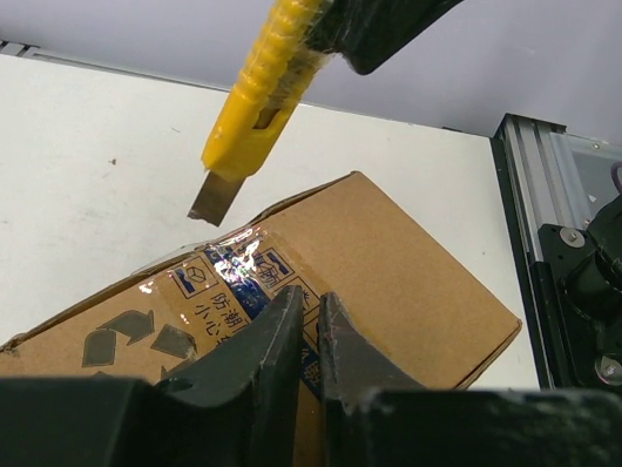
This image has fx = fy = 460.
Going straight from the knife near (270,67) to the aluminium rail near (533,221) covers 20.1 in.
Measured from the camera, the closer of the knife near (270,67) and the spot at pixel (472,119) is the knife near (270,67).
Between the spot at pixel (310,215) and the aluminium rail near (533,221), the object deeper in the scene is the aluminium rail near (533,221).
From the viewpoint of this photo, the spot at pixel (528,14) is 21.7 in away.
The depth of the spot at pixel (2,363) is 5.3 in.
